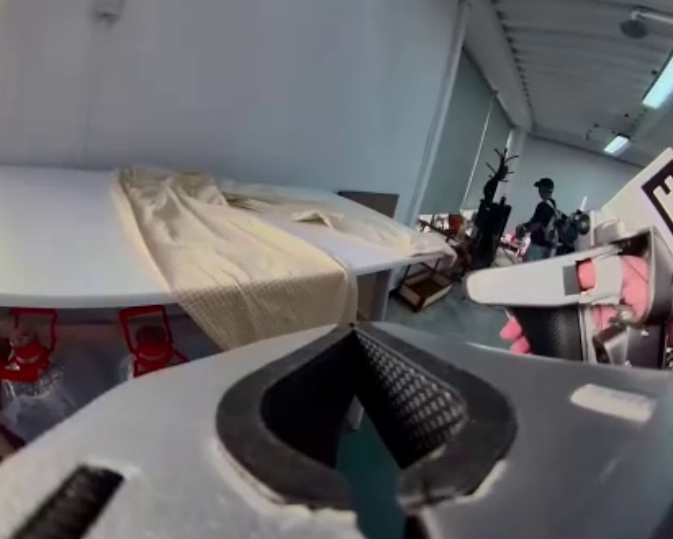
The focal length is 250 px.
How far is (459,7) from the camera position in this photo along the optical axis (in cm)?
110.3

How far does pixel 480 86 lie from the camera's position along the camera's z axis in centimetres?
213.9

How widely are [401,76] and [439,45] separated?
0.548m

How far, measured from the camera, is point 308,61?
2.548 ft

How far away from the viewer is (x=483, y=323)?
2274mm

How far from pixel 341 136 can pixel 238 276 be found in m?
1.042

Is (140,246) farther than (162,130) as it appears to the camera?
No

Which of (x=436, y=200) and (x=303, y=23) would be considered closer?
(x=303, y=23)

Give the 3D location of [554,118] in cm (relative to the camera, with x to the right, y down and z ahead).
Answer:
(368.3, -228.3, 275.9)

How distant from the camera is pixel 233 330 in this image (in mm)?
321

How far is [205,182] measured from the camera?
625 mm

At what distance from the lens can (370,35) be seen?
0.863 metres

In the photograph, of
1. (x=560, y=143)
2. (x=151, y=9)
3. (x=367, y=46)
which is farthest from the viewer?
(x=560, y=143)

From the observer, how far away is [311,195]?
0.833 meters

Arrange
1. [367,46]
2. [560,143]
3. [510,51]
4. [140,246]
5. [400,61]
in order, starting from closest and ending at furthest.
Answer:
[140,246] < [367,46] < [400,61] < [510,51] < [560,143]

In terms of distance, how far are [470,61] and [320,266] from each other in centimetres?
294.4

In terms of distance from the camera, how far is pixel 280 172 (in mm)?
990

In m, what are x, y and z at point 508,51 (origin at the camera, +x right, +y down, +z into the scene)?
(1.929, -2.270, 1.673)

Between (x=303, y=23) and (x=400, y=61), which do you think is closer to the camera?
(x=303, y=23)

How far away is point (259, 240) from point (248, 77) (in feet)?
2.290

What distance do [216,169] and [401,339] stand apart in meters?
0.927

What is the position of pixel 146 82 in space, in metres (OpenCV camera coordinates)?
(-0.588, -0.517, 0.499)

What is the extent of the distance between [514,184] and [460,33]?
11.138 feet
